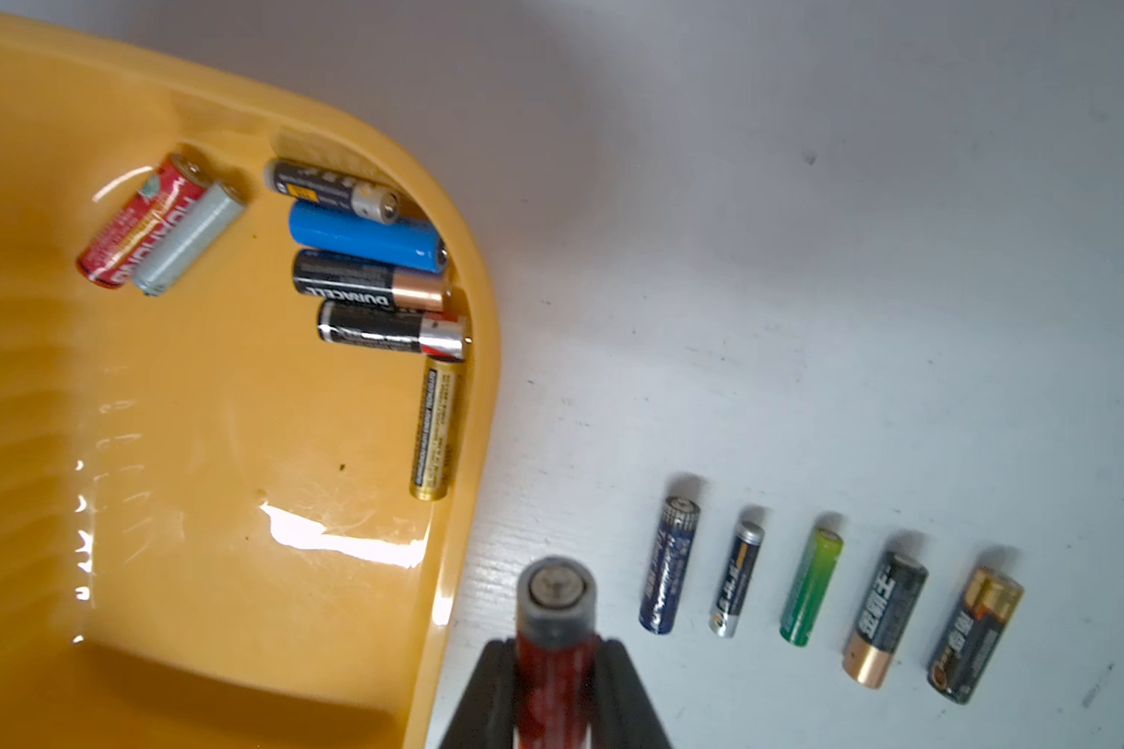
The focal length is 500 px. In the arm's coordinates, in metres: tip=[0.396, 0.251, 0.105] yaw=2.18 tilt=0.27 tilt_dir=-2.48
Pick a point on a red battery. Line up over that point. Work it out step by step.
Red battery: pixel (556, 607)
Spot straight below the gripper: (547, 665)
Gap right in the image ≈ 0.001 m
Gap up in the image ≈ 0.019 m
Image right, in the arm's axes = (cos(yaw), sin(yaw)) = (cos(2.18), sin(2.18)) = (-0.572, 0.820)
Image up, in the arm's axes = (-sin(yaw), cos(yaw)) = (-0.820, -0.572)
Move = gap right · image right + gap up · image up = 0.001 · (-0.572, 0.820) + 0.019 · (-0.820, -0.572) = (-0.016, -0.010) m
Goal = tip + move = (0.396, 0.251) + (-0.016, -0.010) = (0.380, 0.241) m
Distance to move = √((-0.016)² + (-0.010)²) = 0.019 m
Lined up already (within 0.02 m)? 0.019 < 0.02, so yes
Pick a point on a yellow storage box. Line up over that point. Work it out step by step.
Yellow storage box: pixel (30, 478)
Spot straight below the gripper: (547, 665)
Gap right in the image ≈ -0.180 m
Gap up in the image ≈ 0.005 m
Image right, in the arm's axes = (cos(yaw), sin(yaw)) = (cos(2.18), sin(2.18)) = (-0.572, 0.820)
Image up, in the arm's axes = (-sin(yaw), cos(yaw)) = (-0.820, -0.572)
Move = gap right · image right + gap up · image up = -0.180 · (-0.572, 0.820) + 0.005 · (-0.820, -0.572) = (0.099, -0.150) m
Goal = tip + move = (0.396, 0.251) + (0.099, -0.150) = (0.495, 0.101) m
Distance to move = √(0.099² + (-0.150)²) = 0.180 m
Lined up already (within 0.02 m)? 0.180 ≥ 0.02, so no
